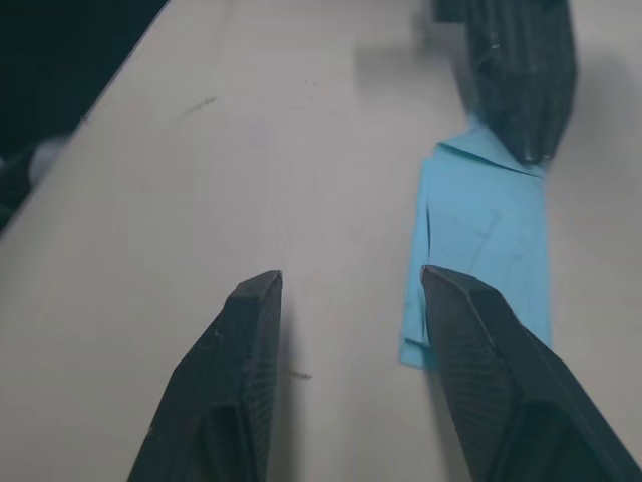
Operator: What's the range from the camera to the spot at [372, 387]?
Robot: 10.0 centimetres
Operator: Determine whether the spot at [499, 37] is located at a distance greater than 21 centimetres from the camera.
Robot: no
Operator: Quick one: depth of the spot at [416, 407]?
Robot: 9.8 centimetres
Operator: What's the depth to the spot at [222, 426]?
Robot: 6.0 centimetres
